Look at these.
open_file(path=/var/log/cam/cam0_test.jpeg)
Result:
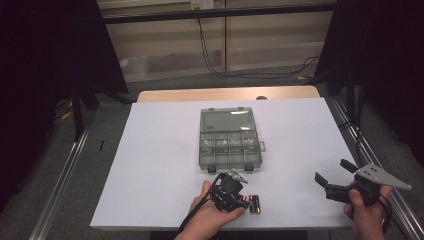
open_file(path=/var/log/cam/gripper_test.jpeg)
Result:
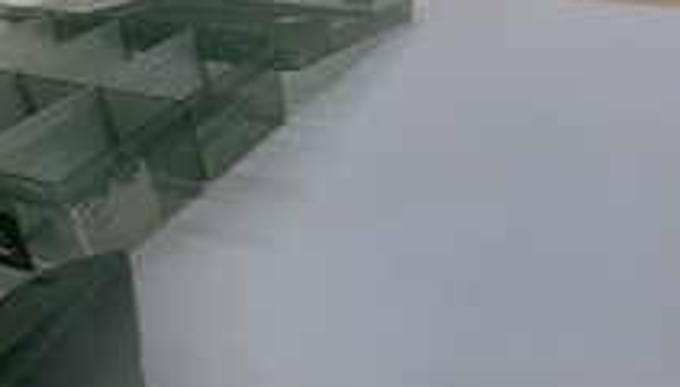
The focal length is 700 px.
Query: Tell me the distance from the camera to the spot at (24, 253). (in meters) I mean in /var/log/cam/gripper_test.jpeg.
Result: around 0.256m
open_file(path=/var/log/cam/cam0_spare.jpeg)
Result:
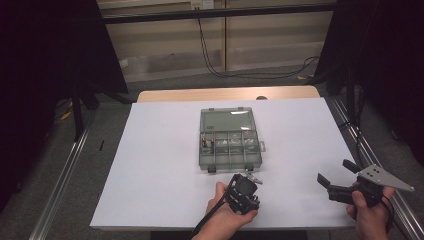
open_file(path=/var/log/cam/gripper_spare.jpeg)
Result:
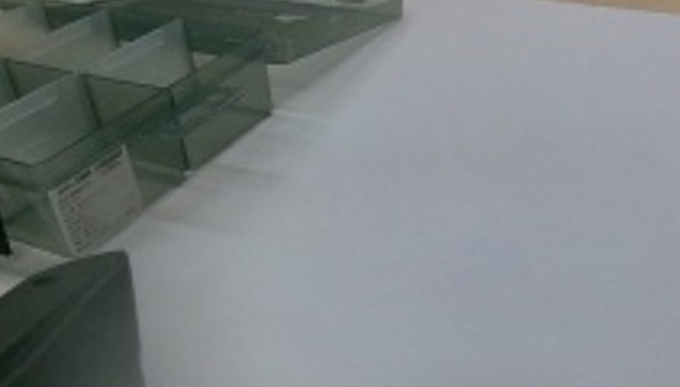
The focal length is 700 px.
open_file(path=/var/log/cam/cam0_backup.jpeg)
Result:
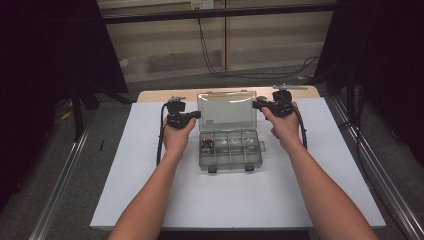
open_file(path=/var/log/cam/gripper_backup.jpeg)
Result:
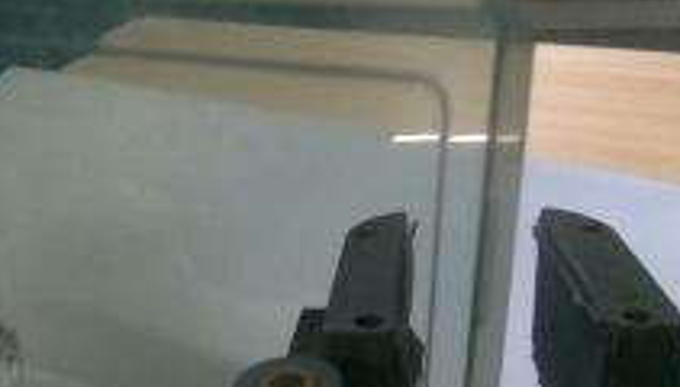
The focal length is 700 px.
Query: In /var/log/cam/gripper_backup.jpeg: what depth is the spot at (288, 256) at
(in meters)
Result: around 0.165m
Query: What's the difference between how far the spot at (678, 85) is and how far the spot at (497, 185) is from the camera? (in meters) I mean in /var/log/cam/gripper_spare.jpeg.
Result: around 0.055m
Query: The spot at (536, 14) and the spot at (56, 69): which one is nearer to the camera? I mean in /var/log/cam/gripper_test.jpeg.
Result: the spot at (56, 69)
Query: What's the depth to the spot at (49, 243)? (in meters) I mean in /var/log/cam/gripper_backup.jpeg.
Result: around 0.209m
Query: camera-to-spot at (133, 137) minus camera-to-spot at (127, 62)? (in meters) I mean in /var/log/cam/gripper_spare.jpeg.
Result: around -0.055m
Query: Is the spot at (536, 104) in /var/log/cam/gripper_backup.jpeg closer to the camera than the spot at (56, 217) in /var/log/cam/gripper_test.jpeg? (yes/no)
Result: no
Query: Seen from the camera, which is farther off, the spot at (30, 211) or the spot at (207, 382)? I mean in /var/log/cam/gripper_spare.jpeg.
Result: the spot at (30, 211)
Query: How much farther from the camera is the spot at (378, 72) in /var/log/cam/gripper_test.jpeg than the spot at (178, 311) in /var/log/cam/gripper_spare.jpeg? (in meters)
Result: 0.141m
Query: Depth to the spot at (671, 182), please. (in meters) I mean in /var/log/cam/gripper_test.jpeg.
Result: around 0.261m
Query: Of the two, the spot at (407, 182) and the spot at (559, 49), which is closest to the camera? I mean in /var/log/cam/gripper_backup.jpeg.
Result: the spot at (407, 182)
